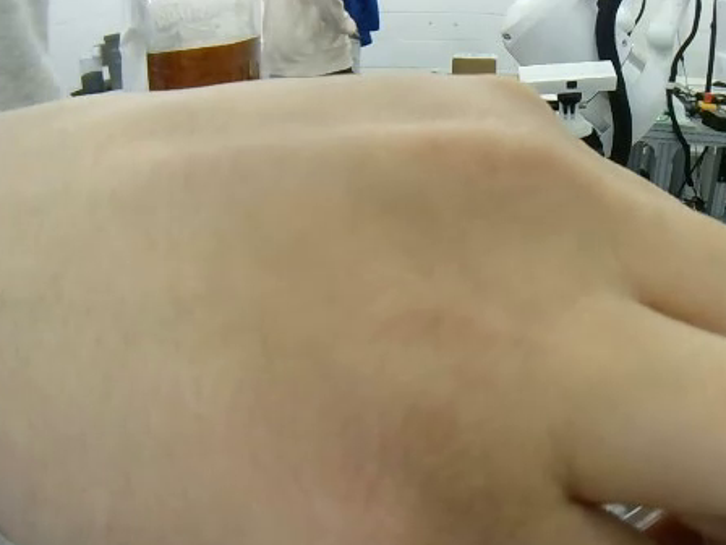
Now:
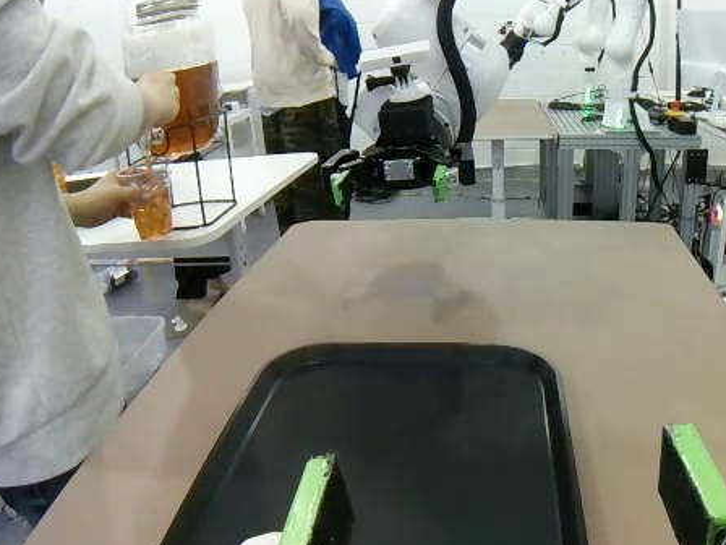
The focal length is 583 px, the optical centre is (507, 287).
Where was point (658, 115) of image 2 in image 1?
[690, 107]
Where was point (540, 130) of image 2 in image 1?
hidden
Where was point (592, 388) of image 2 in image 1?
out of view
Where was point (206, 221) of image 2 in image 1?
hidden
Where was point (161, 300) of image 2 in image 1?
hidden
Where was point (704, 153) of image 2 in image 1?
out of view
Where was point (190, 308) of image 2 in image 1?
hidden
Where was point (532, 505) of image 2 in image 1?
out of view
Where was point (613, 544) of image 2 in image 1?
out of view
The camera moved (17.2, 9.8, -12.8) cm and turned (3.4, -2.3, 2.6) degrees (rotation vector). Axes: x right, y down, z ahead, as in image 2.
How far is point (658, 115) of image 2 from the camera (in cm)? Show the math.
Match in image 1: (690, 107)
Lens distortion: too large to triangulate
Depth by eye ≈ 236.2 cm
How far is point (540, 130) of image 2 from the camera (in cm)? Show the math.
Match in image 1: hidden, so can't triangulate
Depth by eye ≈ 227.1 cm
